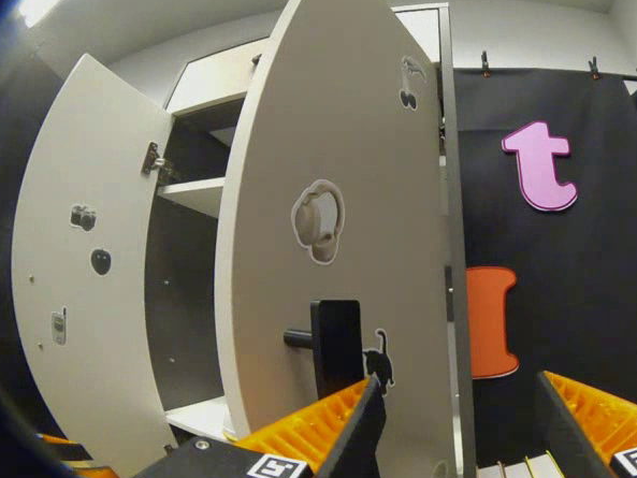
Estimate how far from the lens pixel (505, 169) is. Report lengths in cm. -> 75 cm
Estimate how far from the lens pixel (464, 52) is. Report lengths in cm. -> 148 cm
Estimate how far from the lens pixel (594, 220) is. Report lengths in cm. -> 61 cm
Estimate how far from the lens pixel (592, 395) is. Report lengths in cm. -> 8 cm
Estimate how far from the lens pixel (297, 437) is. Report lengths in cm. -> 10 cm
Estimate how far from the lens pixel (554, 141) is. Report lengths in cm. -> 70 cm
